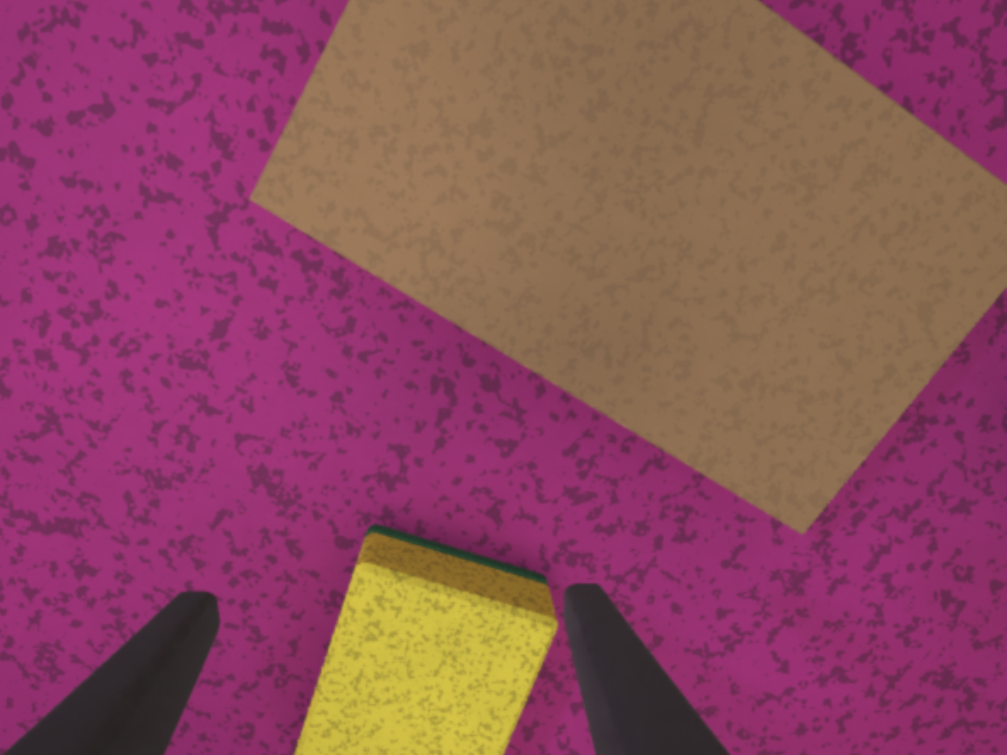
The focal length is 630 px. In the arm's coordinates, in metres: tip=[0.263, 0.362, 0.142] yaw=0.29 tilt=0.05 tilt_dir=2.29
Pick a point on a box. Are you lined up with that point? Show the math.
Box: pixel (652, 213)
Where the gripper would land: (428, 409)
Gap right in the picture ≈ 0.064 m
Gap up in the picture ≈ 0.065 m
Picture right, in the arm's axes = (cos(yaw), sin(yaw)) = (cos(0.29), sin(0.29)) = (0.958, 0.286)
Picture up, in the arm's axes = (-sin(yaw), cos(yaw)) = (-0.286, 0.958)
Move = gap right × picture right + gap up × picture up = 0.064 × (0.958, 0.286) + 0.065 × (-0.286, 0.958) = (0.043, 0.081) m
New position = tip + move = (0.263, 0.362) + (0.043, 0.081) = (0.306, 0.443) m
Length of the move = √(0.043² + 0.081²) = 0.092 m
Lined up (within 0.02 m)? 0.092 ≥ 0.02, so no
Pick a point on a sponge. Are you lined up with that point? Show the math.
Sponge: pixel (422, 675)
Where the gripper would land: (428, 409)
Gap right in the picture ≈ -0.001 m
Gap up in the picture ≈ -0.085 m
Picture right, in the arm's axes = (cos(yaw), sin(yaw)) = (cos(0.29), sin(0.29)) = (0.958, 0.286)
Picture up, in the arm's axes = (-sin(yaw), cos(yaw)) = (-0.286, 0.958)
Move = gap right × picture right + gap up × picture up = -0.001 × (0.958, 0.286) + (-0.085) × (-0.286, 0.958) = (0.023, -0.082) m
New position = tip + move = (0.263, 0.362) + (0.023, -0.082) = (0.286, 0.280) m
Length of the move = √(0.023² + (-0.082)²) = 0.085 m
Lined up (within 0.02 m)? 0.085 ≥ 0.02, so no
